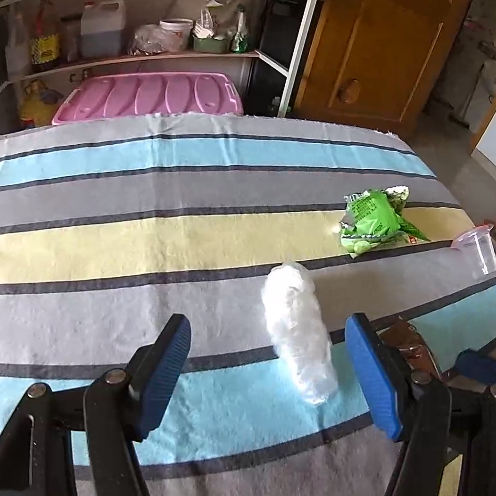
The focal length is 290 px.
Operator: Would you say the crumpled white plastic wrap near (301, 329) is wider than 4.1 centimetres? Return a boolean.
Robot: False
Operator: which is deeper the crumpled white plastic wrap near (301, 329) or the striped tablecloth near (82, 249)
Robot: The striped tablecloth.
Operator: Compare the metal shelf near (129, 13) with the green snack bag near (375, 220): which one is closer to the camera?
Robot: The green snack bag.
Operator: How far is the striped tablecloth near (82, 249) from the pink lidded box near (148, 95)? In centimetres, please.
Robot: 72.3 centimetres.
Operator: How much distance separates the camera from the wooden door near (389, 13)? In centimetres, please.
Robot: 79.2 centimetres.
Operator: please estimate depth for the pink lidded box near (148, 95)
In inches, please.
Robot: 27.6 inches.
